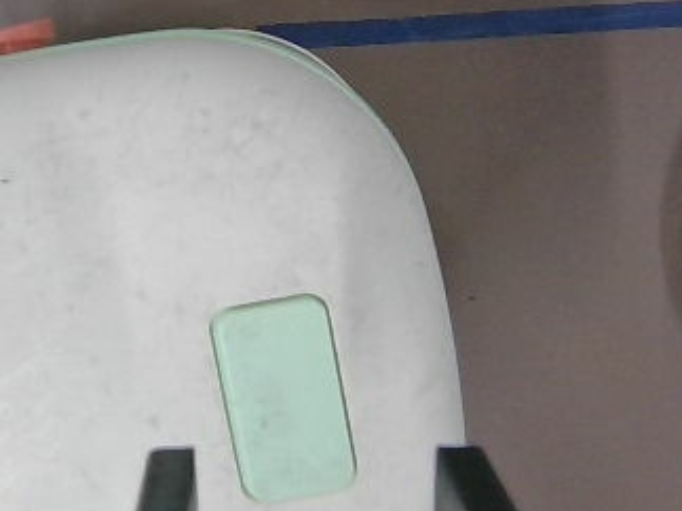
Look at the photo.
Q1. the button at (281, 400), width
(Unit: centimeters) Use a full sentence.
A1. The real-world width of the button at (281, 400) is close to 2.6 centimeters.

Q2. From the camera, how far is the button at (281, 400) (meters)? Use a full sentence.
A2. The distance between the lens and the button at (281, 400) is 0.212 meters.

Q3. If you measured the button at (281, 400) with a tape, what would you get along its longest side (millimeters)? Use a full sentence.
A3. A ruler laid along the button at (281, 400) would read about 46 millimeters.

